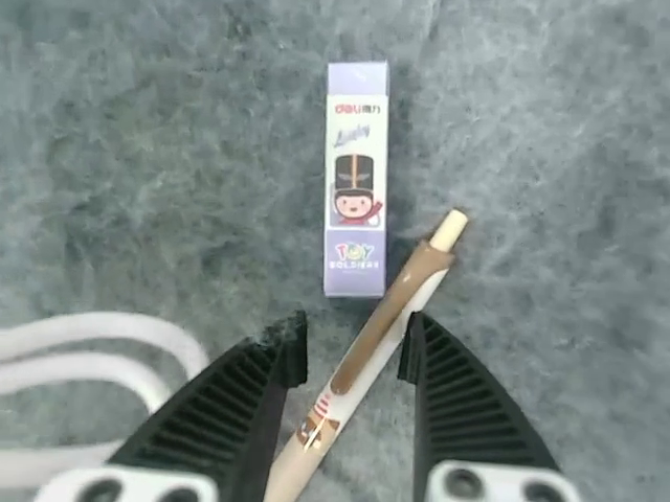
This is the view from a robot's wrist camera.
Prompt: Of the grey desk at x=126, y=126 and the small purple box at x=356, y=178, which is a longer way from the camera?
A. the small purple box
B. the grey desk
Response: B.

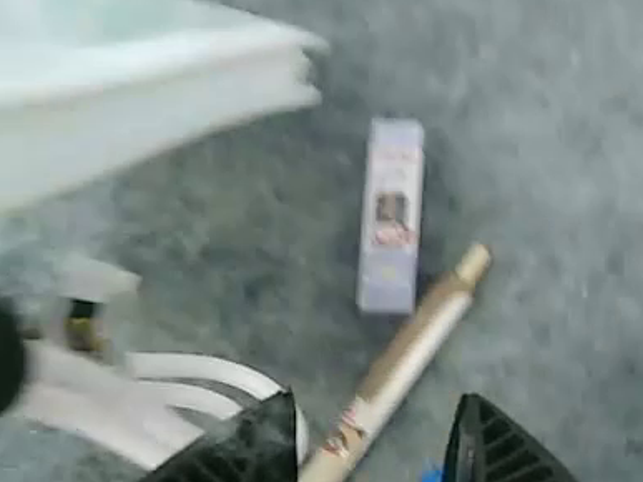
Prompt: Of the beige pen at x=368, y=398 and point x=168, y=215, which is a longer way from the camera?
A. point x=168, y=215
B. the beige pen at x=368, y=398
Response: A.

